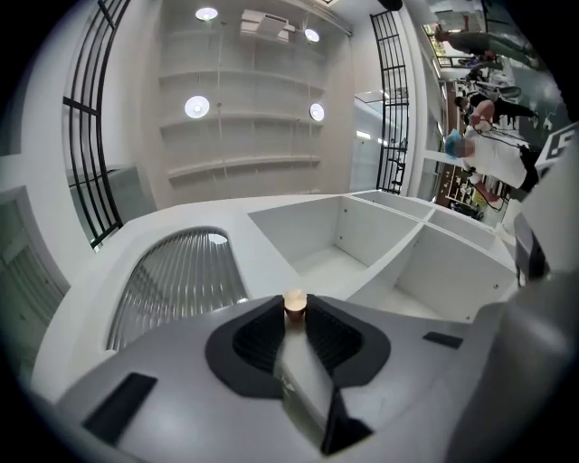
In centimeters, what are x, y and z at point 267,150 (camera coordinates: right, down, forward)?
(-80.0, -262.7, 411.9)

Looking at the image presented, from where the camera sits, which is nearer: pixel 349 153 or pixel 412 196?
pixel 412 196

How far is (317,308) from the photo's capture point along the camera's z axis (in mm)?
92

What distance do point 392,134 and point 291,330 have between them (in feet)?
20.16

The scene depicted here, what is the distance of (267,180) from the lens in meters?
4.55

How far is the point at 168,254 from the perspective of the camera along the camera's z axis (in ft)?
0.60

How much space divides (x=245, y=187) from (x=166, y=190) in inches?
92.49

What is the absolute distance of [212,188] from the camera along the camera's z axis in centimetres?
376.2

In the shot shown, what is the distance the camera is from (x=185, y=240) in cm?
22.1

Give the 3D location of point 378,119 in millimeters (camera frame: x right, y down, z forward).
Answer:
(3799, -4799, 4365)

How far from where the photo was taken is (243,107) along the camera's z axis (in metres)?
3.07

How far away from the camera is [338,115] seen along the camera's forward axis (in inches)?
154.29

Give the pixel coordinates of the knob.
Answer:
[296,304]

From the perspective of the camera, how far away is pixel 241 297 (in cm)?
12.4

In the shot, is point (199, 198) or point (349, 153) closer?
point (199, 198)

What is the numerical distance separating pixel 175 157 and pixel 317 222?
14.724 ft

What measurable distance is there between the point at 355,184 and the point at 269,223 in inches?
233.38

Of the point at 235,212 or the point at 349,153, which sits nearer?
the point at 235,212
